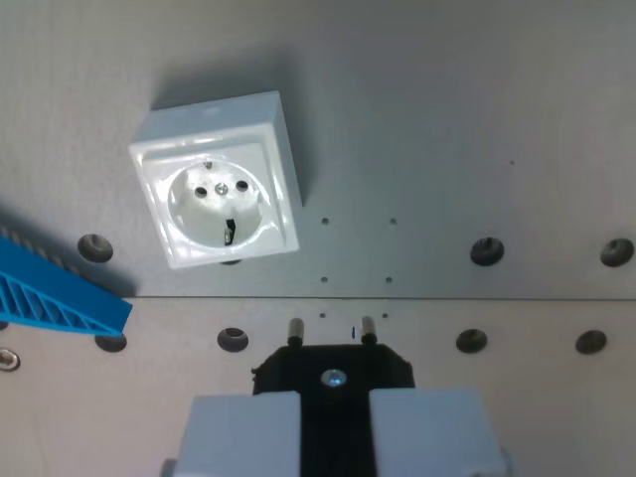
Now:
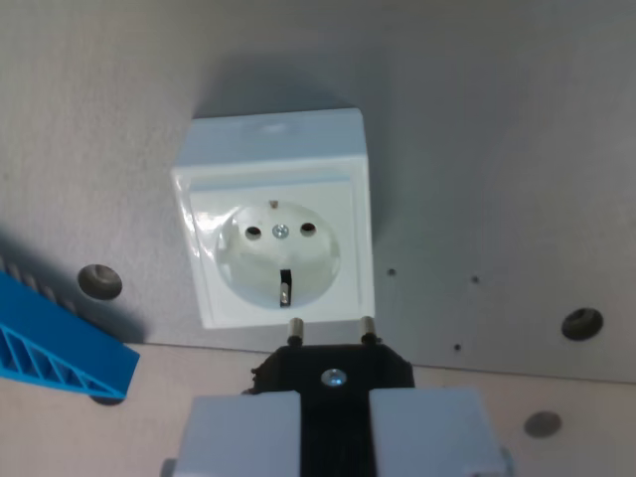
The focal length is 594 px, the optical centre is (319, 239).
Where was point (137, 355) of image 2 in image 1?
[131, 305]
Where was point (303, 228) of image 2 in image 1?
[238, 184]
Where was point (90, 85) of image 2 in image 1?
[70, 92]
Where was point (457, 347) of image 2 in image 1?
[389, 279]
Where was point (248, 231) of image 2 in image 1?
[197, 190]
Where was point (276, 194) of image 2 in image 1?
[208, 156]
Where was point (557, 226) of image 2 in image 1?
[450, 171]
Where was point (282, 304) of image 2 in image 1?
[226, 244]
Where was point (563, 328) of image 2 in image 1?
[472, 255]
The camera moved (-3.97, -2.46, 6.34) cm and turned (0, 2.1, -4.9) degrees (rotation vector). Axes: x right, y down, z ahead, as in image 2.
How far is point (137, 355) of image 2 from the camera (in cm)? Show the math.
In image 1: (131, 305)
Lens distortion: small
Corrected for the turn = (131, 305) rotated by (0, -2.1, 4.9) degrees = (102, 288)
Shift in y = 288 - 355 = -67 px
Pixels from centre = 288 - 239 = 49 px
Depth = (focal length × move down - pixels from centre × move ahead) / shift = (594 × (-2.46) - 49 × 6.34) / (-67) = (-1461.24 - 310.66) / (-67) = -1771.9 / (-67) = 26.4 cm
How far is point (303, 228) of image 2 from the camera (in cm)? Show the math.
In image 1: (238, 184)
Lens distortion: small
Corrected for the turn = (238, 184) rotated by (0, -2.1, 4.9) degrees = (221, 176)
Shift in x = 221 - 303 = -82 px
Pixels from centre = 221 - 319 = -98 px
Depth = (focal length × move right - pixels from centre × move ahead) / shift = (594 × (-3.97) - (-98) × 6.34) / (-82) = (-2358.18 - (-621.32)) / (-82) = -1736.86 / (-82) = 21.2 cm
